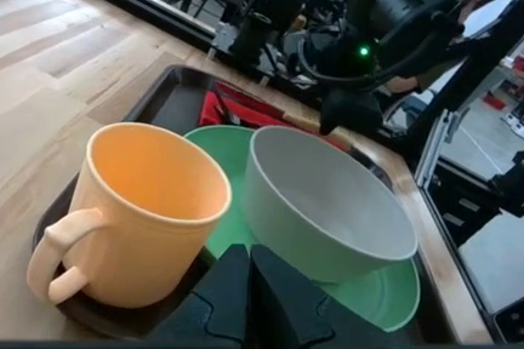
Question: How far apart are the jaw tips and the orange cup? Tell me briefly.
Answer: About 18.7 cm.

